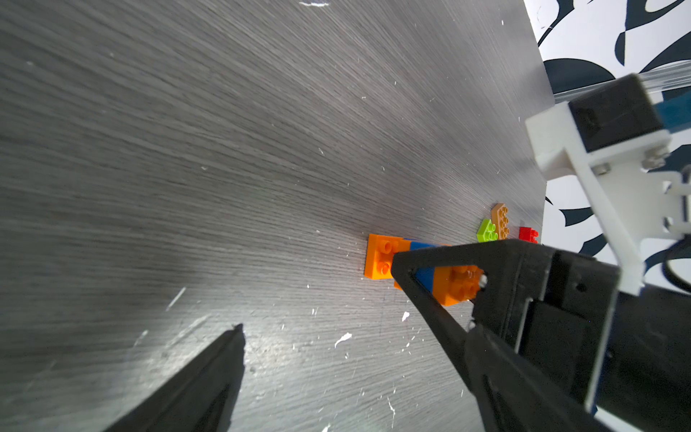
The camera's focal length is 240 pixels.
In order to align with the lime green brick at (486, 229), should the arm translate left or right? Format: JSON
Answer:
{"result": "right"}
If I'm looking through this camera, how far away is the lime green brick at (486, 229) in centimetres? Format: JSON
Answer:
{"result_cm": 33.5}
